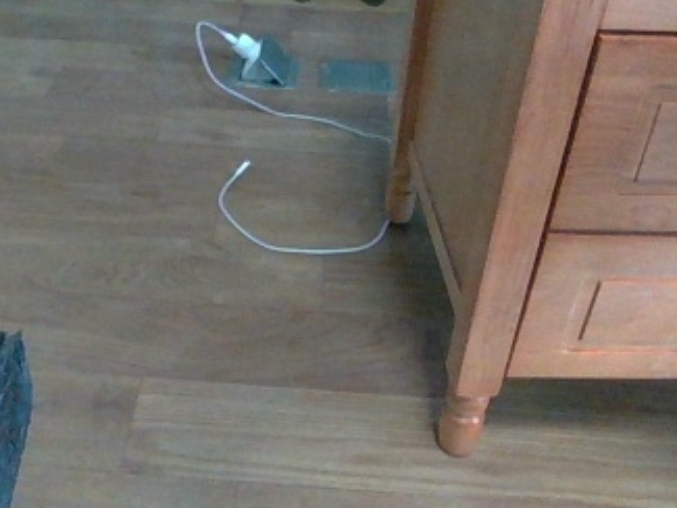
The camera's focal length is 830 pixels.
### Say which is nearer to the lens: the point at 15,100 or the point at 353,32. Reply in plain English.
Between the point at 15,100 and the point at 353,32, the one closer to the camera is the point at 15,100.

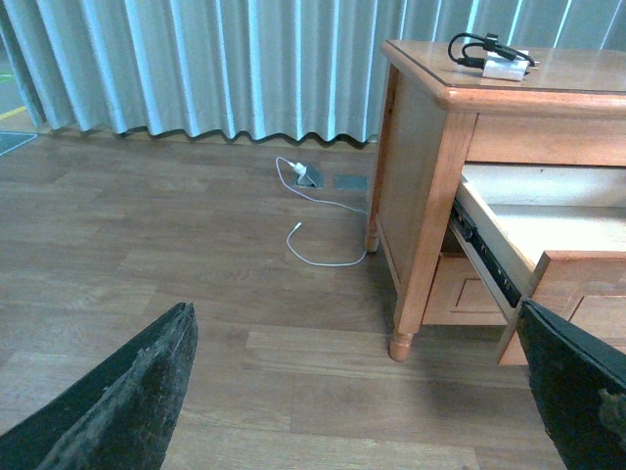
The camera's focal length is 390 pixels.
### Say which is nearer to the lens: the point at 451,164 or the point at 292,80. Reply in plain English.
Between the point at 451,164 and the point at 292,80, the one closer to the camera is the point at 451,164.

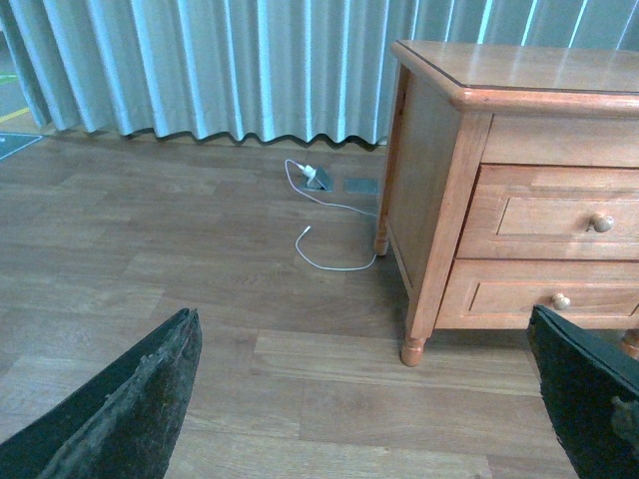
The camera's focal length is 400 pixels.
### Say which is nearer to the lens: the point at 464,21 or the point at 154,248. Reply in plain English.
Between the point at 464,21 and the point at 154,248, the one closer to the camera is the point at 154,248.

